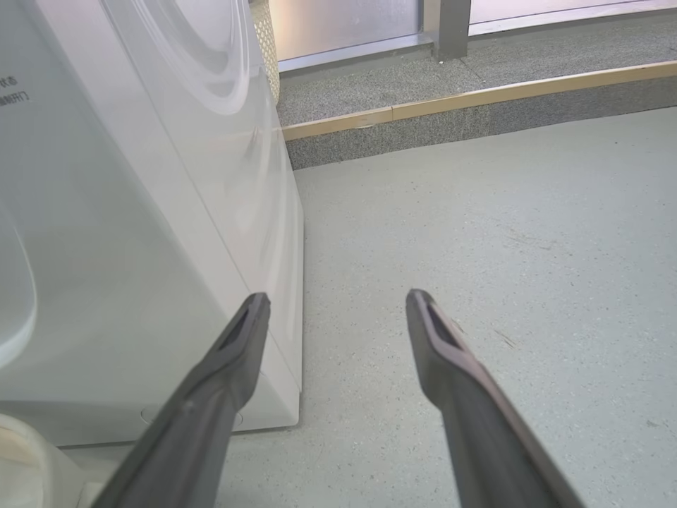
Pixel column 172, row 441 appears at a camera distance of 61 mm.
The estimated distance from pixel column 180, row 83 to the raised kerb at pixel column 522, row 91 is 874 mm.
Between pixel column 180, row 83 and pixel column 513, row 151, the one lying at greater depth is pixel column 513, row 151.
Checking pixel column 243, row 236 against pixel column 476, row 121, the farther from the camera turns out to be pixel column 476, row 121.
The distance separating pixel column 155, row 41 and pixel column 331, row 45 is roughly 999 mm.
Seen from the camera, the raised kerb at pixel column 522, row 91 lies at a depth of 845 mm.
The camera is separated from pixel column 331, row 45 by 1060 mm.
